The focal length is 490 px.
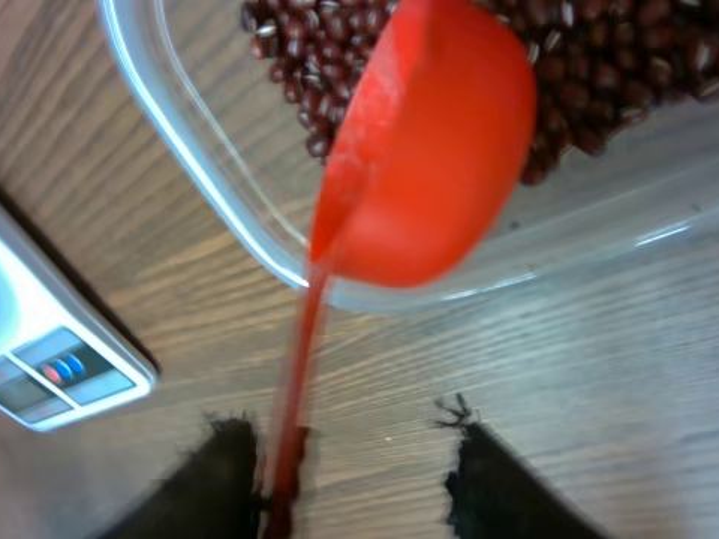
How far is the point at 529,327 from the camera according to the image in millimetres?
204

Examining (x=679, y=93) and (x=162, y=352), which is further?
(x=162, y=352)

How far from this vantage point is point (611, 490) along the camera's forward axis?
0.782 feet

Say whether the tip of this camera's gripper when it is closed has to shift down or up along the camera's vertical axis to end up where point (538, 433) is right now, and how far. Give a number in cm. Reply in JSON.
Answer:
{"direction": "down", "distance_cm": 4.5}

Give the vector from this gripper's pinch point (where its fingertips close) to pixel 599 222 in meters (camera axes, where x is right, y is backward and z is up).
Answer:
(0.051, -0.008, 0.044)

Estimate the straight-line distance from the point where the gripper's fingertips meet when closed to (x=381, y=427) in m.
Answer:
0.178

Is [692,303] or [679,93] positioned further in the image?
[692,303]

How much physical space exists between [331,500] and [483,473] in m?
0.275

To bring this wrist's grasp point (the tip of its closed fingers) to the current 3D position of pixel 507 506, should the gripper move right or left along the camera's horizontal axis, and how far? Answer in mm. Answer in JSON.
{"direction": "right", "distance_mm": 18}

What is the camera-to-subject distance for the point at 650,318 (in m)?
0.185

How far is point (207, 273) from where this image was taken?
24.3 cm

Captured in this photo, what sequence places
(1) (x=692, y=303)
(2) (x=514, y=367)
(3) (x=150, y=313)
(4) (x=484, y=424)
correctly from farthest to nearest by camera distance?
(3) (x=150, y=313), (4) (x=484, y=424), (2) (x=514, y=367), (1) (x=692, y=303)

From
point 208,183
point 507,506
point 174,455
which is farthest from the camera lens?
point 174,455

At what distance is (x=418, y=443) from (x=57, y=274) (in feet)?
0.710

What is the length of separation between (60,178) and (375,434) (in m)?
0.210

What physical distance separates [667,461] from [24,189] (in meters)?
0.341

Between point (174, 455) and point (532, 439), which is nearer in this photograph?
point (532, 439)

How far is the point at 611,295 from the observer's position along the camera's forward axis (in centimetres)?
18.5

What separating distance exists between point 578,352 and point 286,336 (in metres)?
0.137

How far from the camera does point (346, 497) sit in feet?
1.020

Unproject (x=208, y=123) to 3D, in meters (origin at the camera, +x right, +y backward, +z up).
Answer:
(-0.061, -0.198, 0.060)

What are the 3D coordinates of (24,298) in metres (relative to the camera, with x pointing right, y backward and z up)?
(-0.180, -0.261, -0.016)

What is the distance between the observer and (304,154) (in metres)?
0.193

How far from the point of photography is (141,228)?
0.241m

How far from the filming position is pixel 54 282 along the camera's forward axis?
26.1 cm

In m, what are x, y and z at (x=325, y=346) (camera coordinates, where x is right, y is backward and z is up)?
(-0.017, -0.245, -0.039)

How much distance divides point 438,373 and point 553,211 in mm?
97
